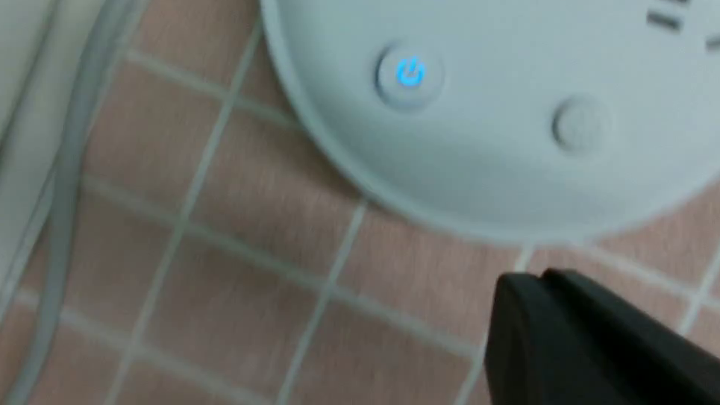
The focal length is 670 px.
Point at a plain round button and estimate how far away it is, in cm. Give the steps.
Position in the image: (578, 122)
Edge pixels: (554, 119), (609, 132)
Span in the image = sqrt((609 - 554)^2 + (132 - 119)^2) = 57 px
Physical span: about 1.4 cm
Depth = focal length * physical span / span in the image = 670 * 1.4 / 57 = 16.5 cm
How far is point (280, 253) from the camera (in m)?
0.202
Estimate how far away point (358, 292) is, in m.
0.201
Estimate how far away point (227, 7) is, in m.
0.198
